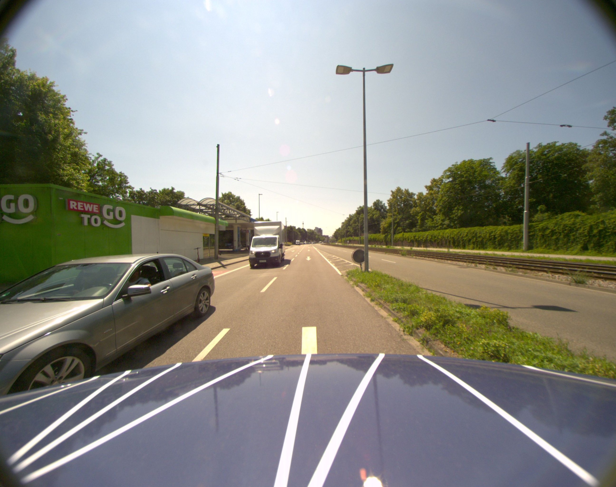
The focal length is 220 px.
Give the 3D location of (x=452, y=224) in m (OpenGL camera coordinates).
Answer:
(25.45, 3.86, -38.37)

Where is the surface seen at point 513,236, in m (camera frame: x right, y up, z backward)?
(21.18, 0.94, -22.44)

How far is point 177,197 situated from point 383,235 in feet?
180

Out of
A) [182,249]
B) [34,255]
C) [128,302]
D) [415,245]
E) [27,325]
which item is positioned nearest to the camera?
[27,325]

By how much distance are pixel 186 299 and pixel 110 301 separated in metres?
1.24

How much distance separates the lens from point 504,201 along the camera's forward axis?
1167 inches

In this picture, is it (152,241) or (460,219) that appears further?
(460,219)

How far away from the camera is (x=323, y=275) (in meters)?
10.7

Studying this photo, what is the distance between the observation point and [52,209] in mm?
8162

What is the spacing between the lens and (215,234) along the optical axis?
798 inches

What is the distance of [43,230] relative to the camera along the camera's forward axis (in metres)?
8.08

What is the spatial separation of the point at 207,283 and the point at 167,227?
12.6 metres

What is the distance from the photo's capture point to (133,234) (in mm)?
11858

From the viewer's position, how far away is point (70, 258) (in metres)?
8.76

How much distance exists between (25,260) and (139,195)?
4367 cm

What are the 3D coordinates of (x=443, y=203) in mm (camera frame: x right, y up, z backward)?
(23187, 7334, -37452)

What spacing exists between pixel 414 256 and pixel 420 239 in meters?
21.9

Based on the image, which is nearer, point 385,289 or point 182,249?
point 385,289

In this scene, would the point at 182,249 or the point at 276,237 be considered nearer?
the point at 276,237

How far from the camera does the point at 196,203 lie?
24753 millimetres

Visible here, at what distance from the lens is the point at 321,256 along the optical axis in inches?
936

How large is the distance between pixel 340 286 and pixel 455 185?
37.9m

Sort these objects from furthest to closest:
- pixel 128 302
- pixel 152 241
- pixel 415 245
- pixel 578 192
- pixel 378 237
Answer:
pixel 378 237 → pixel 415 245 → pixel 578 192 → pixel 152 241 → pixel 128 302
